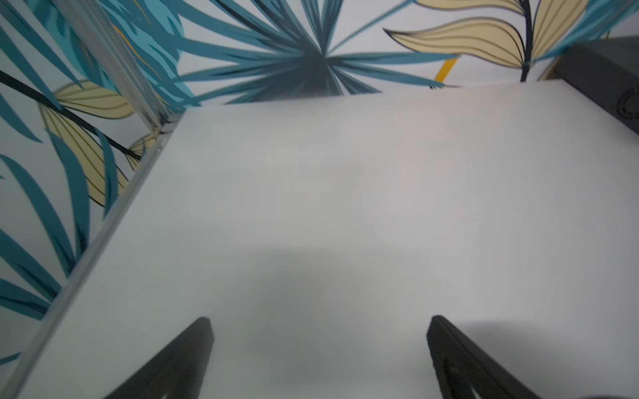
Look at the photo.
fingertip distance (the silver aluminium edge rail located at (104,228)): 0.33 metres
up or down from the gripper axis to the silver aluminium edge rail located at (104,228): down
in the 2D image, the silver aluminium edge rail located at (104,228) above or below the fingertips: above
